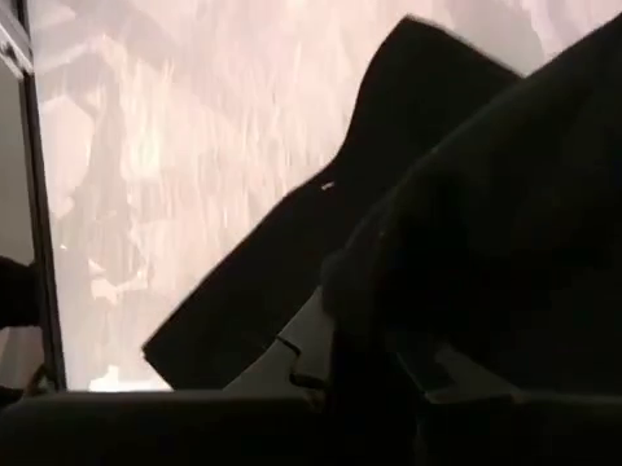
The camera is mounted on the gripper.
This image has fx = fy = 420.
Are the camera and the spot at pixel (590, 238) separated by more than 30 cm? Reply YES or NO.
NO
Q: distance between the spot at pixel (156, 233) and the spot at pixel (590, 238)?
Roughly 22.8 cm.
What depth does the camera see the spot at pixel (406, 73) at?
Depth: 20.9 cm.
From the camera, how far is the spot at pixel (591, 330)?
The spot at pixel (591, 330) sits about 16.2 cm away.
